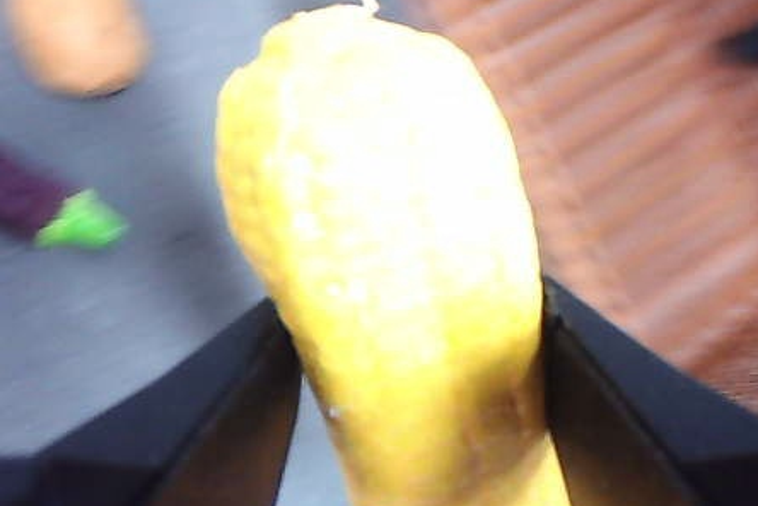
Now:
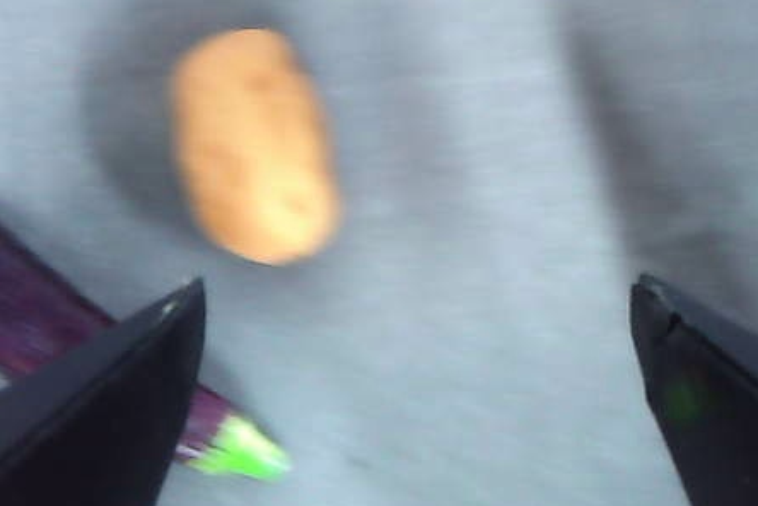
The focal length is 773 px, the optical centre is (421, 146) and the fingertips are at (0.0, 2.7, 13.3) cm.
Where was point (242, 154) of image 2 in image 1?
[58, 0]
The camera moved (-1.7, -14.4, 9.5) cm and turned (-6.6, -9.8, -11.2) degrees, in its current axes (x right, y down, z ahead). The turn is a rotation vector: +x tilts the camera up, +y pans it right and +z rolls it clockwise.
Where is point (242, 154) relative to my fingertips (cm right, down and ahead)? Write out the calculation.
Same point in image 1: (58, 0)
Lens distortion: small
Corrected for the turn = (58, 0) rotated by (6.6, 9.8, 11.2) degrees = (241, -137)
Disparity in y = -137 - 154 = -291 px
Pixels from centre = -137 - 146 = -283 px
Depth = (focal length * move down - pixels from centre * move ahead) / disparity = (773 * (-14.4) - (-283) * 9.5) / (-291) = (-11131.2 - (-2688.5)) / (-291) = -8442.7 / (-291) = 29.0 cm
Right of the camera = (x - centre x) * depth / focal length = (242 - 421) * 29.0 / 773 = -6.7 cm
Down from the camera = (y - centre y) * depth / focal length = (154 - 146) * 29.0 / 773 = 0.3 cm
From the fingertips = (right, down, depth) - fingertips = (-6.7, 0.3, 29.0) - (0.0, 2.7, 13.3) = (-6.7, -2.4, 15.7) cm
Between the fingers? no
